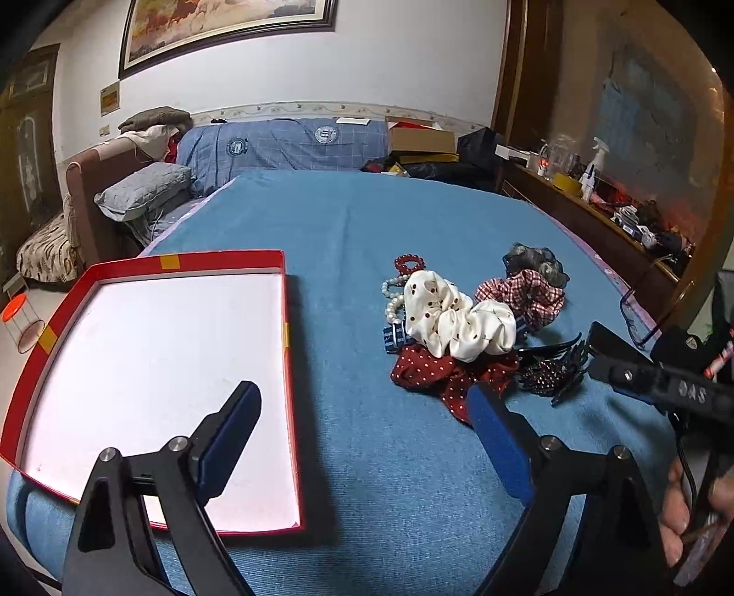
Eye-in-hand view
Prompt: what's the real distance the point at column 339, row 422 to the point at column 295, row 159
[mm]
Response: 1651mm

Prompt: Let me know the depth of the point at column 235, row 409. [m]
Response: 0.08m

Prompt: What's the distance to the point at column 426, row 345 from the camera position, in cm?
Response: 21cm

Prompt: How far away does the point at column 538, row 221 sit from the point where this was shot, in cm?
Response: 61cm

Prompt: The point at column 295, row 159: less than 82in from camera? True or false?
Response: True

